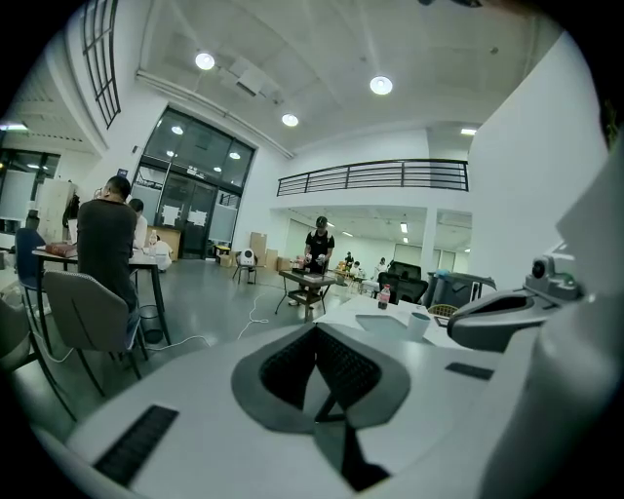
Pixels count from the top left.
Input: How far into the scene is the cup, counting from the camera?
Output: 1.4 feet
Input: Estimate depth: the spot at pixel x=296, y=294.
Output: 6.9 feet
